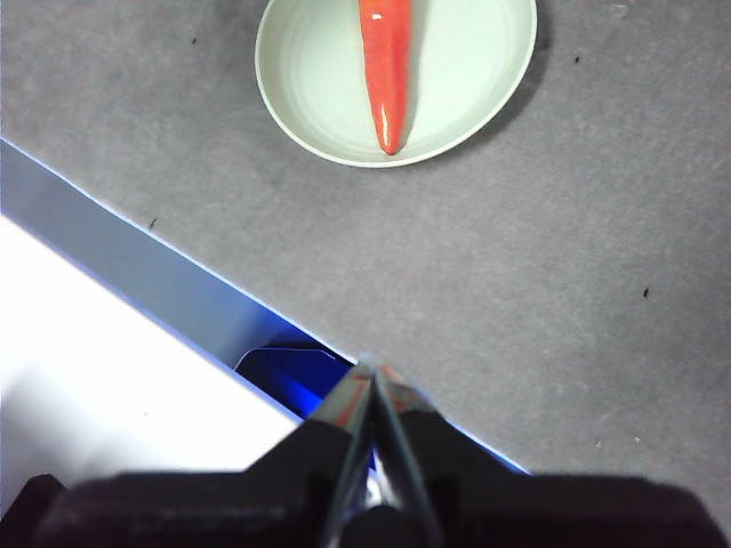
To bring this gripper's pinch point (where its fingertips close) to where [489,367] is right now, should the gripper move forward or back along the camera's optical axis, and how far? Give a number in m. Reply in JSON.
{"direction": "forward", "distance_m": 0.187}

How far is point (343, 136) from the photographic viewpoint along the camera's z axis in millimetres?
371

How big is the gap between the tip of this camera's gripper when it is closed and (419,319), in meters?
0.206

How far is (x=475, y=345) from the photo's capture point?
32.6cm

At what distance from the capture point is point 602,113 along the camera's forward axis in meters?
0.341

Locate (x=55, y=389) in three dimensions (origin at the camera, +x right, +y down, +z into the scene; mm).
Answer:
(-235, 87, 381)

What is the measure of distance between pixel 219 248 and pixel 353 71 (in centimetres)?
16.5

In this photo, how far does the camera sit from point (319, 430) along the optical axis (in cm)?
9.1

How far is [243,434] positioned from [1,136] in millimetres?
340

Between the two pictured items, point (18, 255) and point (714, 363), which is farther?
point (18, 255)

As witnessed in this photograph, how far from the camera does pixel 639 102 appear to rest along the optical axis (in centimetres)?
33.7

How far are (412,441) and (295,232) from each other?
0.293 m

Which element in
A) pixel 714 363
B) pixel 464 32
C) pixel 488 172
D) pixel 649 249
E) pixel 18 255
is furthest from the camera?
pixel 18 255

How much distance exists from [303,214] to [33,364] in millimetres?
234

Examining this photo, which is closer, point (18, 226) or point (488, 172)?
point (488, 172)

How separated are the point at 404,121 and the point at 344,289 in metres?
0.127

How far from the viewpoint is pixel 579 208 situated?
0.330 metres

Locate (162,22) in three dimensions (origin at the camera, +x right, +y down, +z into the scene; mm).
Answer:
(-179, -211, 437)

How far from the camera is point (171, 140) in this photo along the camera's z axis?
1.338ft

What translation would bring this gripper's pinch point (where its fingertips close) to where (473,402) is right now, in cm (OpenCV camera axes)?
(6.1, 5.5, 18.5)

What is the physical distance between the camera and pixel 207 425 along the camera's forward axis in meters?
0.351

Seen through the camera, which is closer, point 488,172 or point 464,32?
point 488,172

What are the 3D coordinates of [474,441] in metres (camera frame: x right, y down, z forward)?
(0.061, 0.103, 0.314)

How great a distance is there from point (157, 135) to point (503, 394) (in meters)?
0.326

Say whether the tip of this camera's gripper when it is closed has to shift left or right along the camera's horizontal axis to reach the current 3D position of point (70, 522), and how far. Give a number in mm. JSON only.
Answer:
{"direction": "left", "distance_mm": 31}

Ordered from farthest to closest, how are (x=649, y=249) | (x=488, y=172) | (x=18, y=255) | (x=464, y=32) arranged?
(x=18, y=255)
(x=464, y=32)
(x=488, y=172)
(x=649, y=249)

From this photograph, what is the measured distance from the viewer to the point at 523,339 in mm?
320
